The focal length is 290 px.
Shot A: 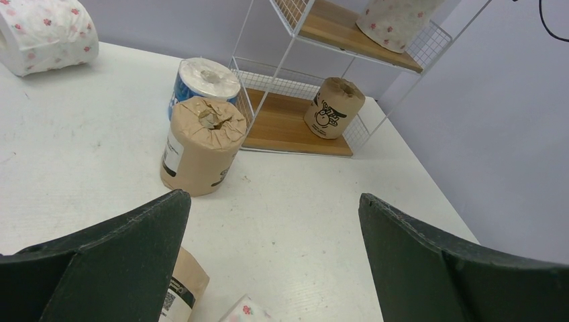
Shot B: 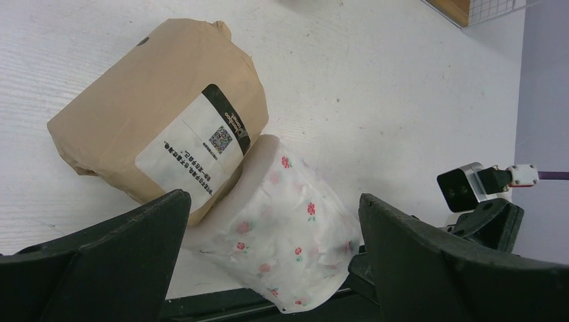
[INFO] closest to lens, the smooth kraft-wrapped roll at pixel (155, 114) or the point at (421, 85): smooth kraft-wrapped roll at pixel (155, 114)
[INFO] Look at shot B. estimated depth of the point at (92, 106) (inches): 6
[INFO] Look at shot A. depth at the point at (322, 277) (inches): 18
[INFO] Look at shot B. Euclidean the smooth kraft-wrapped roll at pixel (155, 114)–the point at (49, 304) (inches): 5
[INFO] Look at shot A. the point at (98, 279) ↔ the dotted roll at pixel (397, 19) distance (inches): 22
